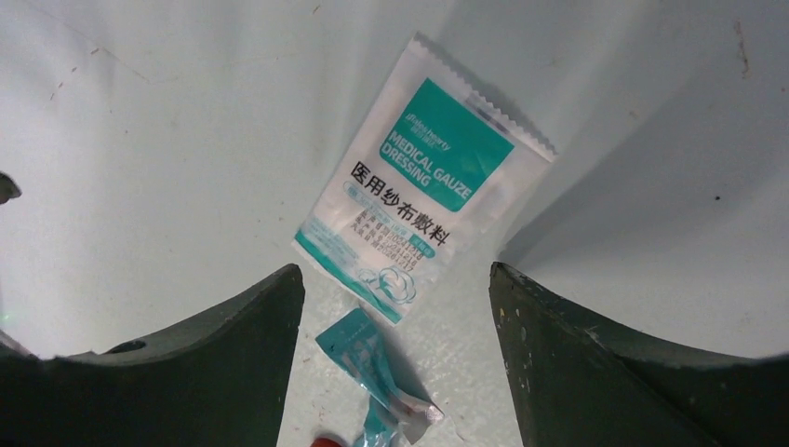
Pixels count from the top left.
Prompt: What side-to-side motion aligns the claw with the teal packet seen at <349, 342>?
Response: Left 2.1 cm

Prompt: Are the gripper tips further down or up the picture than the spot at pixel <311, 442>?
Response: Up

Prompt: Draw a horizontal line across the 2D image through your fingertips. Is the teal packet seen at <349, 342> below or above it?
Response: Below

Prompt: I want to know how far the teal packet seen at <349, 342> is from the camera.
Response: Roughly 18.0 cm

